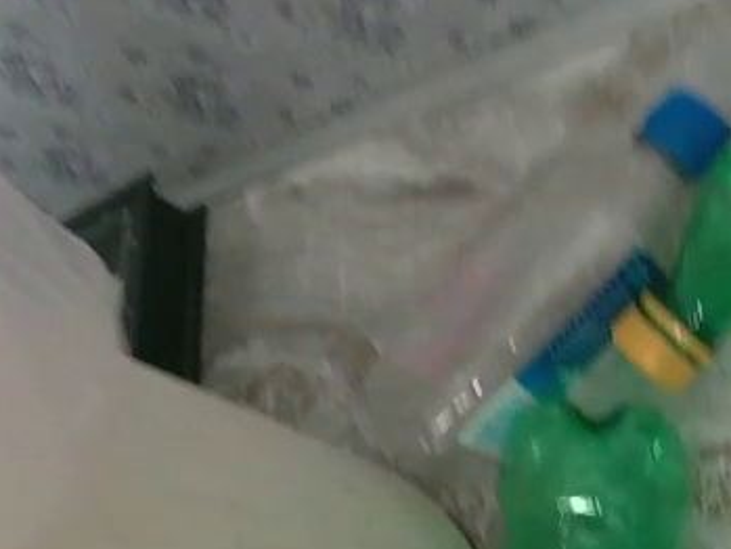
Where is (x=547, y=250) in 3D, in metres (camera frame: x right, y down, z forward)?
(0.065, -0.009, 0.288)

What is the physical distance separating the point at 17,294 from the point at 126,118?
0.381 m

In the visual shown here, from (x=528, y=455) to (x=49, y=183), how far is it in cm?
41.4

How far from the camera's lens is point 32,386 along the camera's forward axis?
0.128m

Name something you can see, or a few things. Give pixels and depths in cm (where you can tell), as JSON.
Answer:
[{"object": "clear blue-capped bottle", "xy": [570, 327]}, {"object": "bin wall", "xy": [15, 485], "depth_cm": 12.2}]

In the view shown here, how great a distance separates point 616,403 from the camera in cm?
24.9

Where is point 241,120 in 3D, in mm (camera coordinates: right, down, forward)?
(-71, -90, 490)

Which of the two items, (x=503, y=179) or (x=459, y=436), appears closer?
(x=459, y=436)

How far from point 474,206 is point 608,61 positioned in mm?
86

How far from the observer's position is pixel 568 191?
30.4 centimetres

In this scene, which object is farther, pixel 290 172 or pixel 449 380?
pixel 290 172

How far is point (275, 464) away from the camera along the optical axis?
0.770 feet

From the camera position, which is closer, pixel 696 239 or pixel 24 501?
pixel 24 501

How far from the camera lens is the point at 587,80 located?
356mm

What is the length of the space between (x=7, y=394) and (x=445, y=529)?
0.212 meters

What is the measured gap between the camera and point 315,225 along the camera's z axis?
0.431 meters

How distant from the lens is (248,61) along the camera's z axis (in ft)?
1.458

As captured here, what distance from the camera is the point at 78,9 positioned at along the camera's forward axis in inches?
16.25
